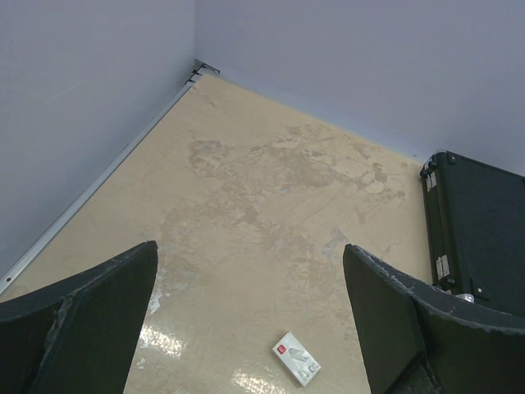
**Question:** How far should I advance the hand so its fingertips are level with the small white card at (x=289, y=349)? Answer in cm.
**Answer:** 3.6

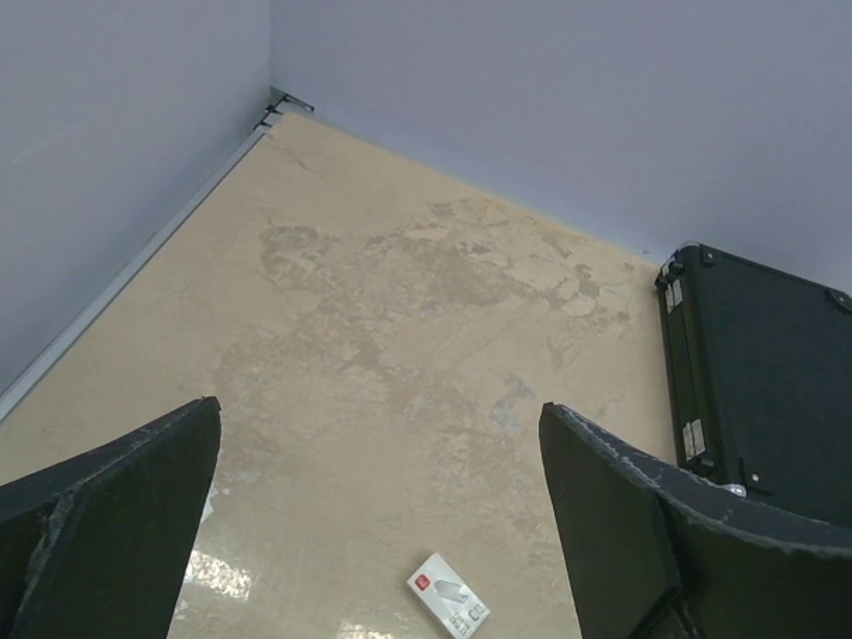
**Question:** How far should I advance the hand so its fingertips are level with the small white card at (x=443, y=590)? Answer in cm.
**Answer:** 3.3

